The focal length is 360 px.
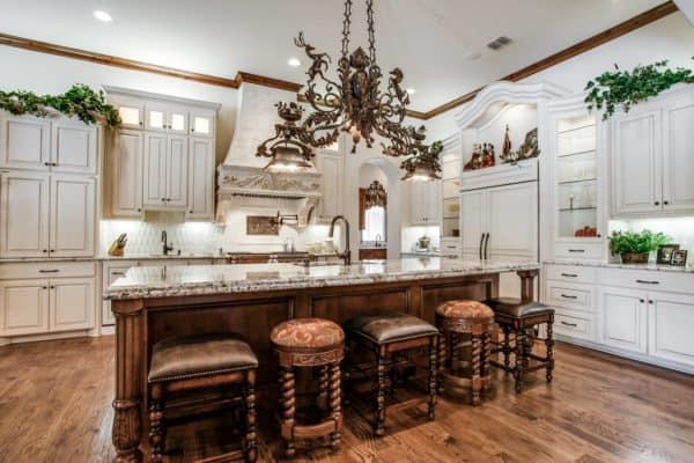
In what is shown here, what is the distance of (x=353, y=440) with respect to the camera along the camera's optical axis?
2129 mm

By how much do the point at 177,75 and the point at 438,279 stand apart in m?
4.68

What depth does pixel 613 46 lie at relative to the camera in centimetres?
415

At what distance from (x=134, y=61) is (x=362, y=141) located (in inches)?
140

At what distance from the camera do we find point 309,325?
2004mm

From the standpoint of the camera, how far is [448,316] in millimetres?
2564

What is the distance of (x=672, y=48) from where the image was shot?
3732 millimetres

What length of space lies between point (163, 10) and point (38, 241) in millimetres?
2911

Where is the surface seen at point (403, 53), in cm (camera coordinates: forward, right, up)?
(487, 76, 240)

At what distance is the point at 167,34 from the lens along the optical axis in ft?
14.1

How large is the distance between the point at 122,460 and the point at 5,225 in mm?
3674

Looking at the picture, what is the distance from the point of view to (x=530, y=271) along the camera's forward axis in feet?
11.0

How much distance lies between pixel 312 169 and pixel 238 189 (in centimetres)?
113

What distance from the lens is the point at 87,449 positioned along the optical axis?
204 centimetres

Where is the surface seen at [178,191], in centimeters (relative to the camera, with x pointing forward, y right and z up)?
(484, -226, 54)

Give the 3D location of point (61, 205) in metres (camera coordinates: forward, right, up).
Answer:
(4.18, -3.30, 0.30)

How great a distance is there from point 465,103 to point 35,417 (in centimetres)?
660

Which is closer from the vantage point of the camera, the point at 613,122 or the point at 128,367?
the point at 128,367

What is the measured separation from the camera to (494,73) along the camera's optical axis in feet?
17.4

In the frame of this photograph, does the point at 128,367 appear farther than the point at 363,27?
No

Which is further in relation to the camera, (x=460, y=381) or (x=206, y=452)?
(x=460, y=381)

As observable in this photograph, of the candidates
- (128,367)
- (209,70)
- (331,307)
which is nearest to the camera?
(128,367)

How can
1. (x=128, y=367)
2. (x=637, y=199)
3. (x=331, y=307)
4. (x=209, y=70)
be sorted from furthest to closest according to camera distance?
(x=209, y=70) → (x=637, y=199) → (x=331, y=307) → (x=128, y=367)
